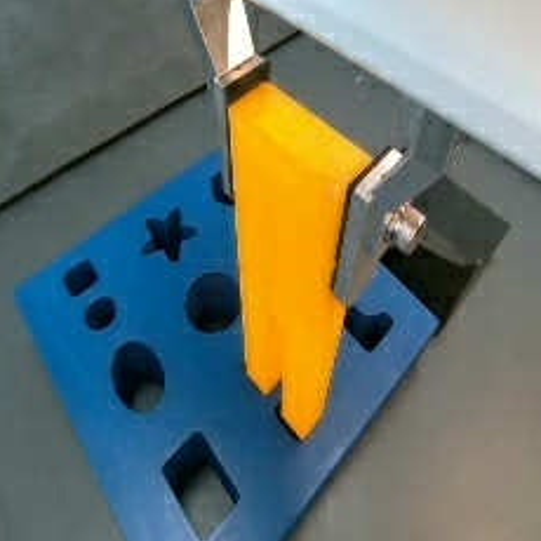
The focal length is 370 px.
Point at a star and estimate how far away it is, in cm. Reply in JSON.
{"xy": [168, 234], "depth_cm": 31.6}
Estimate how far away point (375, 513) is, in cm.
25.5
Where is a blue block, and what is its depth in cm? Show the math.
Location: (118, 316)
Endpoints: (48, 265), (328, 476)
Apparent span = sqrt((328 - 48)^2 + (476 - 265)^2) = 351 px
True span: about 23.5 cm
Distance = focal length * true span / apparent span = 370 * 23.5 / 351 = 24.8 cm
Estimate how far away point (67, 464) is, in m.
0.265
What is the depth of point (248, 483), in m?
0.215
